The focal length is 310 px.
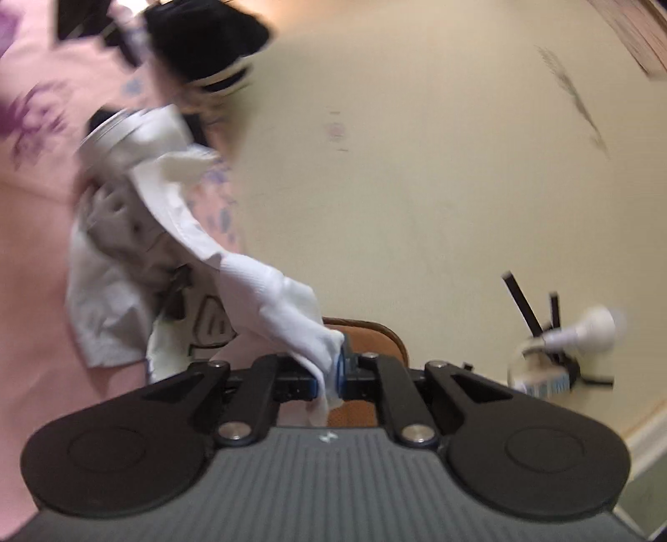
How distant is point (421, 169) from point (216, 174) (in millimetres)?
396

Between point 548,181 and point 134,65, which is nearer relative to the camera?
point 134,65

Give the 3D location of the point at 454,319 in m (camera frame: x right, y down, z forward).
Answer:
(0.246, 0.096, 0.556)

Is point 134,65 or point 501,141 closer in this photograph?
point 134,65

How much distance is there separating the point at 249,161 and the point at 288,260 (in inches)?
8.79

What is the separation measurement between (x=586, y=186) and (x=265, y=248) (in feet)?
2.46

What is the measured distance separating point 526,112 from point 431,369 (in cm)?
73.4

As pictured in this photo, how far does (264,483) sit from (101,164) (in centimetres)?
28.9

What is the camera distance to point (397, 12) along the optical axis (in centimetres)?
56.6

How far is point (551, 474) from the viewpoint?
0.04m

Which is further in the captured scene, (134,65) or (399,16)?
(399,16)

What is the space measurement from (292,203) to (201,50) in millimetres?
343

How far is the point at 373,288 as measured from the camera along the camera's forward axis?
0.57m

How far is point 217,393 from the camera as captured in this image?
0.243 ft

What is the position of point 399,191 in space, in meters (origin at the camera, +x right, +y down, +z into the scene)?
(0.141, -0.147, 0.571)

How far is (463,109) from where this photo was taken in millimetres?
555

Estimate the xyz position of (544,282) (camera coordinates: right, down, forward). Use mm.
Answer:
(456, 27, 535)

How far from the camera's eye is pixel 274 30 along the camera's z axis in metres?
0.61

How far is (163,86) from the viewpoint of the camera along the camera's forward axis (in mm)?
385

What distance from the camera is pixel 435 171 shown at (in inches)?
22.18

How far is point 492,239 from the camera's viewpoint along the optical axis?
1.804 feet
